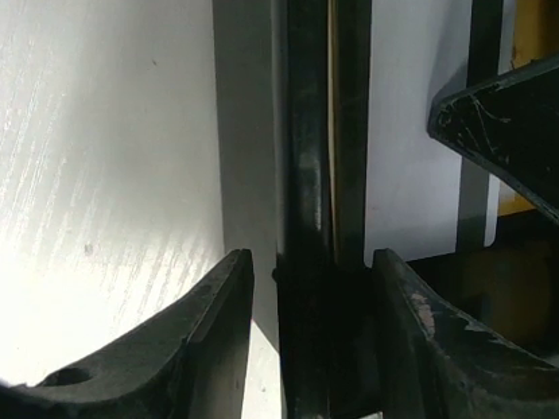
which of the spot at pixel x=318, y=100 and the spot at pixel x=523, y=286 does the camera see from farther away
spot at pixel x=523, y=286
Depth comparison between the spot at pixel x=53, y=294 and the spot at pixel x=379, y=271: which is farther?
spot at pixel x=53, y=294
Where along the depth axis is the spot at pixel x=398, y=24, counting from the camera in centimeters? Leave out the unit.
16.4
How far away from the viewer does the spot at pixel x=476, y=130 sit in centimeters? Leave out the unit.
16.5
